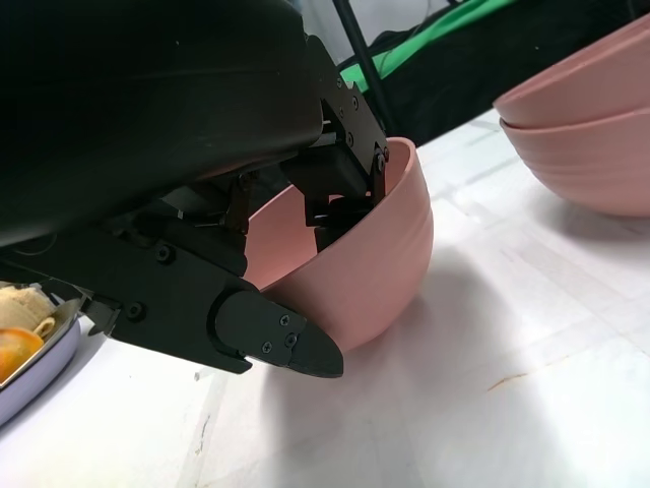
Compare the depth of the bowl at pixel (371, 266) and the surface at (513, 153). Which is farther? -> The surface at (513, 153) lies farther out.
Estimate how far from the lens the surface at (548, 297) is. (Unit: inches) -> It's 6.3 inches away.
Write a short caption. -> A black gripper grasps a pink bowl near a stack of matching bowls.
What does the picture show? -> A black robotic gripper holds a pink bowl above a white surface, with more pink bowls stacked to the right and a container with food-like items at the left edge.
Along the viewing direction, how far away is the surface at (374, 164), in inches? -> The surface at (374, 164) sits about 5.2 inches away.
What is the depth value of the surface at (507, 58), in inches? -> Roughly 28.2 inches.
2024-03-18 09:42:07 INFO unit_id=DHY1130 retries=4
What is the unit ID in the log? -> The unit ID is DHY1130.
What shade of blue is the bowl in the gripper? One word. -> Pink
